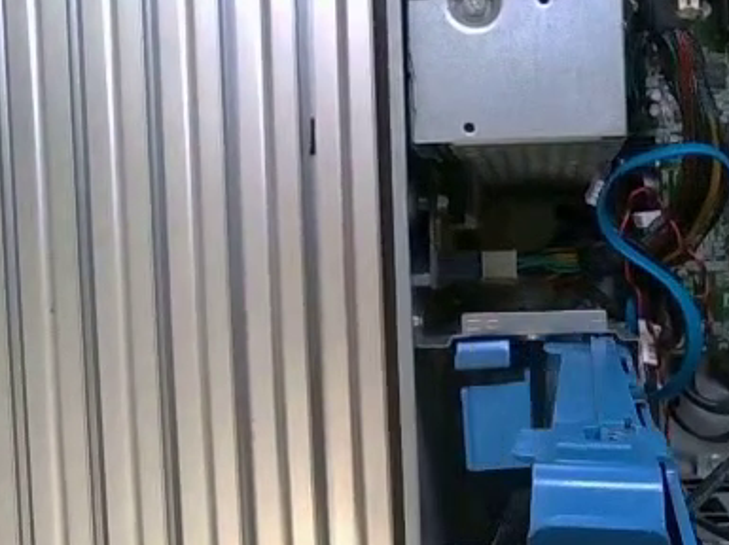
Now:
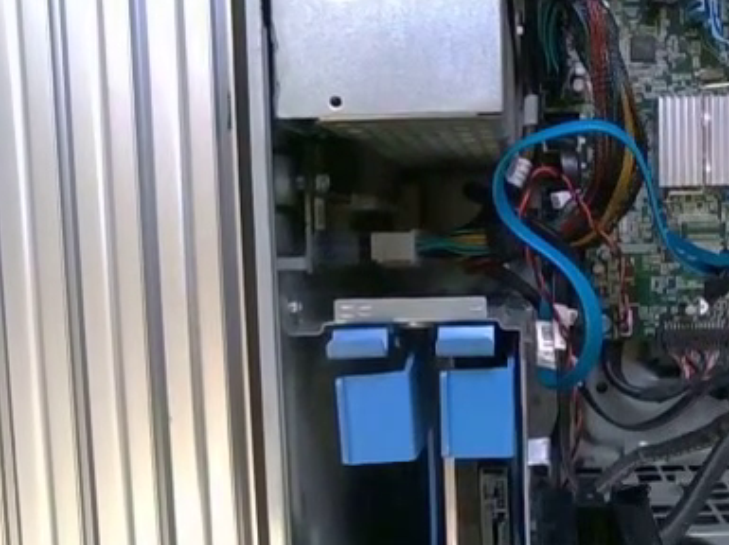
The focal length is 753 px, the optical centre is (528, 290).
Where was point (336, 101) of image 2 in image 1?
[469, 127]
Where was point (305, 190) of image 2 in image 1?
[429, 210]
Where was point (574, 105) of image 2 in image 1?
[650, 129]
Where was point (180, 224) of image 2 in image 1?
[266, 246]
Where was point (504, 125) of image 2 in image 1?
[615, 149]
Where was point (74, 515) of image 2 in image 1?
[161, 529]
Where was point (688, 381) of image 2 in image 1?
out of view
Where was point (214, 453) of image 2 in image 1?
[297, 468]
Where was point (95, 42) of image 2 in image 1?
[187, 73]
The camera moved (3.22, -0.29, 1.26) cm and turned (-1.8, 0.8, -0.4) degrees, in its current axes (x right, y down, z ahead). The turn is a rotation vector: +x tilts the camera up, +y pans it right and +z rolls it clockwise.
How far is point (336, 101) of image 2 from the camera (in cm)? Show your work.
Same point in image 1: (469, 127)
Lens distortion: small
With the camera's turn undone = (469, 127) rotated by (1.8, -0.8, 0.4) degrees = (459, 101)
Parallax in x = 459 − 336 = 123 px
Pixels from centre = 459 − 528 = -69 px
Depth = (focal length × move right − pixels from centre × move ahead) ÷ parallax = (753 × 3.22 − (-69) × 1.26) ÷ 123 = (2424.66 − (-86.94)) ÷ 123 = 2511.6 ÷ 123 = 20.4 cm
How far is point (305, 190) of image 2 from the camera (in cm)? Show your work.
Same point in image 1: (429, 210)
Lens distortion: small
With the camera's turn undone = (429, 210) rotated by (1.8, -0.8, 0.4) degrees = (419, 185)
Parallax in x = 419 − 305 = 114 px
Pixels from centre = 419 − 528 = -109 px
Depth = (focal length × move right − pixels from centre × move ahead) ÷ parallax = (753 × 3.22 − (-109) × 1.26) ÷ 114 = (2424.66 − (-137.34)) ÷ 114 = 2562 ÷ 114 = 22.5 cm
